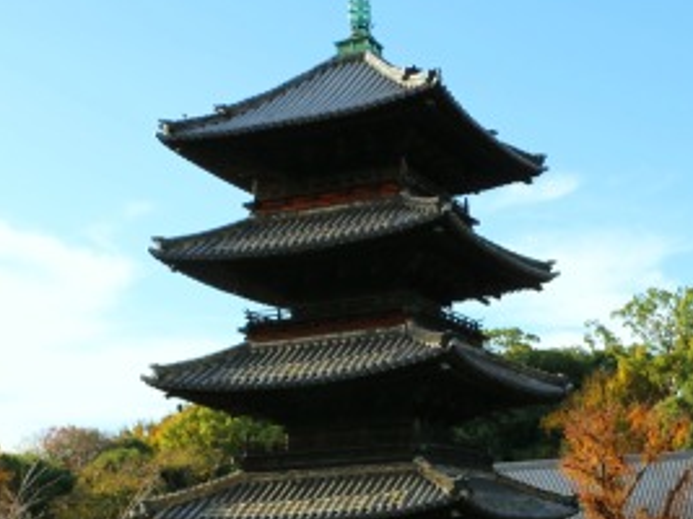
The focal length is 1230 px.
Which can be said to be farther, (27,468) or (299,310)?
(27,468)

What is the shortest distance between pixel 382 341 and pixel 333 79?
651 cm

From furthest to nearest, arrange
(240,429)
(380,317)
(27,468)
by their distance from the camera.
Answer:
(240,429), (27,468), (380,317)

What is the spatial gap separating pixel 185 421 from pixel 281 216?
32.9m

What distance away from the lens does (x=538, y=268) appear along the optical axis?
25.2m

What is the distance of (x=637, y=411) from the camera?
41.5 meters

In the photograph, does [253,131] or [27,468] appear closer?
[253,131]

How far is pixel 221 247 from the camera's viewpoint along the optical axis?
2357cm

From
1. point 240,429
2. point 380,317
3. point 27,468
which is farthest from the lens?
point 240,429

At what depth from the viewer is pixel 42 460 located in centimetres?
4692

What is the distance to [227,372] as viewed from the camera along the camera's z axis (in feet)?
75.6

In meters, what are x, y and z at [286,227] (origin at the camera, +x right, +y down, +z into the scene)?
(-1.10, -0.59, 23.75)

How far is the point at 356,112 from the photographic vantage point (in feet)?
74.6

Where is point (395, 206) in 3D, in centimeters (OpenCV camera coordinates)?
(92, -97, 2287)

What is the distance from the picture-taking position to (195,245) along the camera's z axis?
2415 cm

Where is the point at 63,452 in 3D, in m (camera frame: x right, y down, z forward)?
(-13.61, 9.43, 61.13)

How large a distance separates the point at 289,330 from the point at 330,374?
239cm

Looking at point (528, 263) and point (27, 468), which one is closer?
point (528, 263)

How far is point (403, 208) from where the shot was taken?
22628 mm

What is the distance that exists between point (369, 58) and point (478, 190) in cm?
362

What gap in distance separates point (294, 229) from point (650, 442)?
59.8 ft

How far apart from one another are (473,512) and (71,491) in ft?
92.3

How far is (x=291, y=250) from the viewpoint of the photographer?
2253 cm
